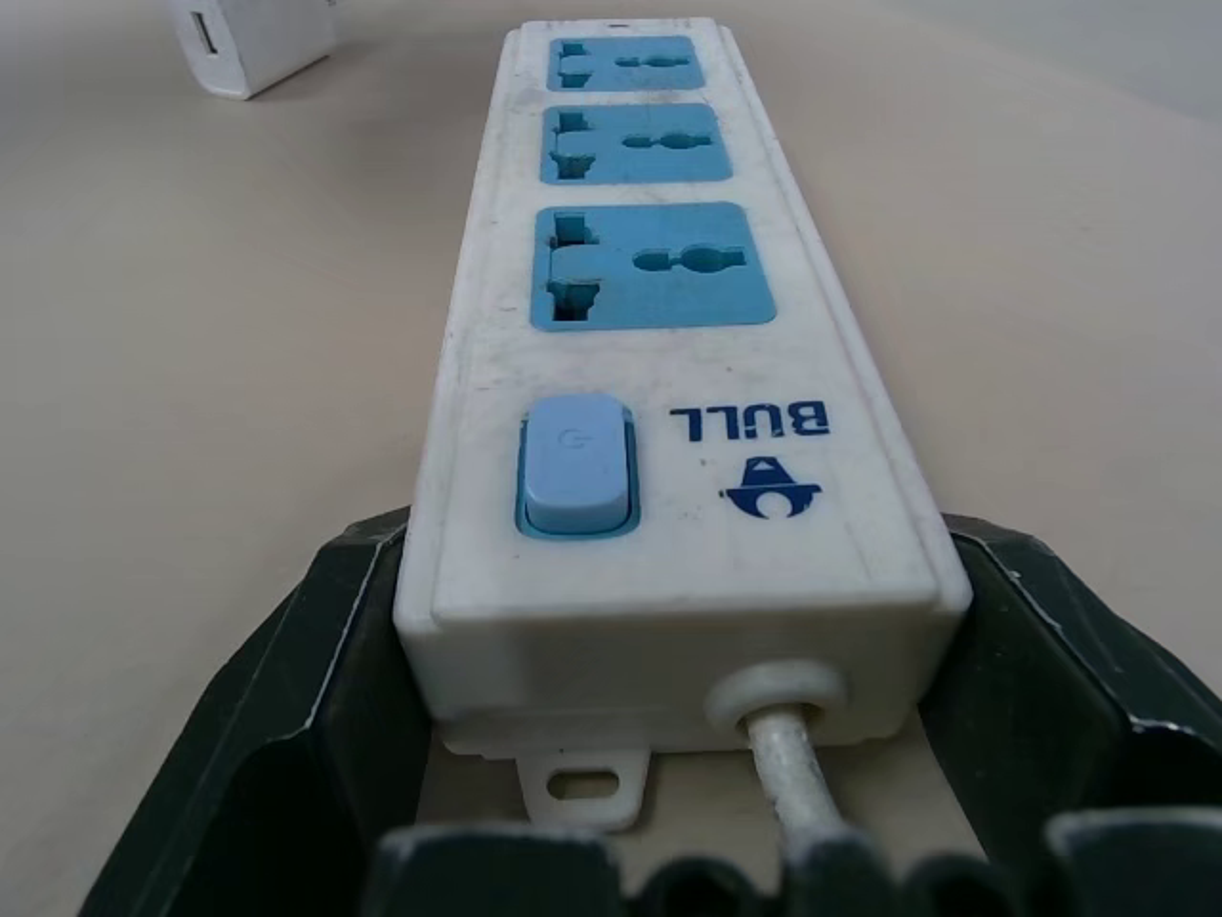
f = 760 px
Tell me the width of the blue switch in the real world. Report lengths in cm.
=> 1.0
